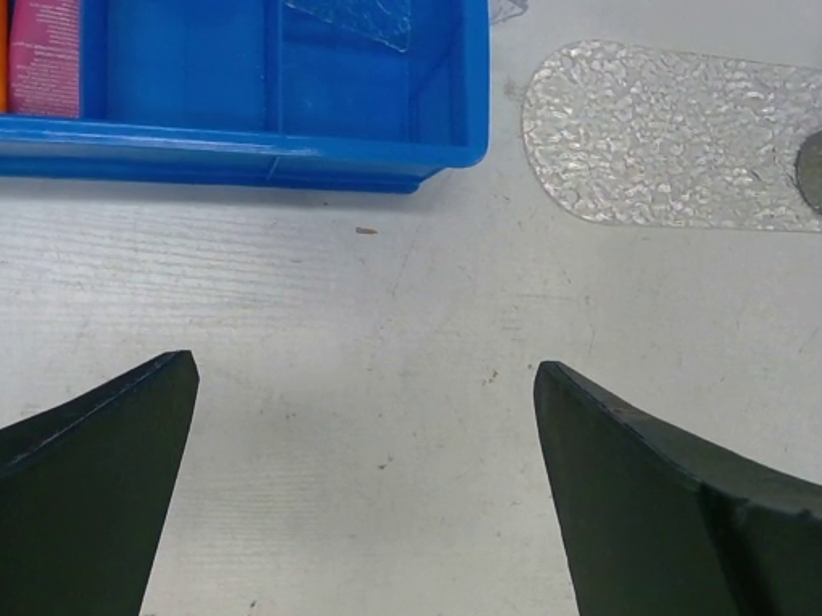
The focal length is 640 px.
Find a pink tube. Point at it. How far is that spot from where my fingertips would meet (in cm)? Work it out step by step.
Where the fingertips would meet: pixel (362, 372), depth: about 14.9 cm
Pink tube: pixel (44, 26), depth: about 28.8 cm
Forward = object depth - fingertip depth = 28.8 - 14.9 = 13.9 cm
Right of the fingertips: about -15.1 cm
Down from the fingertips: about -14.2 cm
Total distance = sqrt(forward^2 + right^2 + down^2) = sqrt(13.9^2 + (-15.1)^2 + (-14.2)^2) = 25.0 cm
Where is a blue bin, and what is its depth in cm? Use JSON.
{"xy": [216, 86], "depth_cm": 33.4}
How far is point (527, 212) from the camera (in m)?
0.386
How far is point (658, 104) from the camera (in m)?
0.414
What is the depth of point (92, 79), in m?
0.302
